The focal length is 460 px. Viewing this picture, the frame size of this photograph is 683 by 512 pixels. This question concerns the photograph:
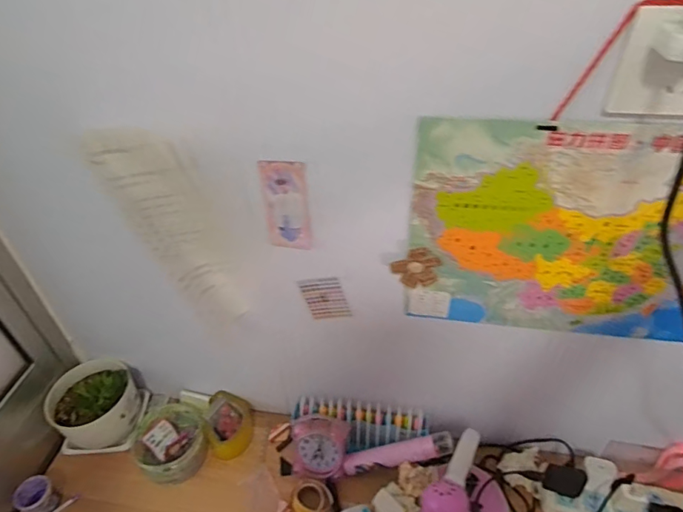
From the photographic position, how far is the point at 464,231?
0.526 meters

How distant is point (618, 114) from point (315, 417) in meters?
0.628

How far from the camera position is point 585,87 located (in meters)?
0.409

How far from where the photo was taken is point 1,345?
0.743 meters

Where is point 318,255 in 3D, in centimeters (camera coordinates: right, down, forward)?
(-3.7, -0.1, 74.2)

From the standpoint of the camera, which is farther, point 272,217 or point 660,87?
point 272,217

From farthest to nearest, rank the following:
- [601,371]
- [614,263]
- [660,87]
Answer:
[601,371] > [614,263] > [660,87]

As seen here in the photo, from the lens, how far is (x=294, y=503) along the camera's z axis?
0.746 meters

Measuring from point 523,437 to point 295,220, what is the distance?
55.3cm

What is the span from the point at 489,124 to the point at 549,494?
0.597 m

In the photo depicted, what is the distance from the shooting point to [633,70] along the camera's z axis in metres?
0.388

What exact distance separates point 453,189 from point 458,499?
338 mm

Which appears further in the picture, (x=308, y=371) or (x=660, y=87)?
(x=308, y=371)

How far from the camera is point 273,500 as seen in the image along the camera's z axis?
75.9 cm

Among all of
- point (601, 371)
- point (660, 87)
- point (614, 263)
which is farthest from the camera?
point (601, 371)

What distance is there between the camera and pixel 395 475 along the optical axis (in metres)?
0.745

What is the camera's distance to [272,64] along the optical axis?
0.726 m

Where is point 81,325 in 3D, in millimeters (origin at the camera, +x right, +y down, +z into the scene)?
(-488, 130, 861)

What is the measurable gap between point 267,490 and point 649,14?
803 millimetres

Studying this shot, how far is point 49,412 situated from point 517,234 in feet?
2.770

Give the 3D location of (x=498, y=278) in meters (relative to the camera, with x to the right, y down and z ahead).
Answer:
(0.192, 0.028, 0.560)

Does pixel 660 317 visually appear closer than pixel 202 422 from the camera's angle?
Yes

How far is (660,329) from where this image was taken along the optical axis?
57.2cm
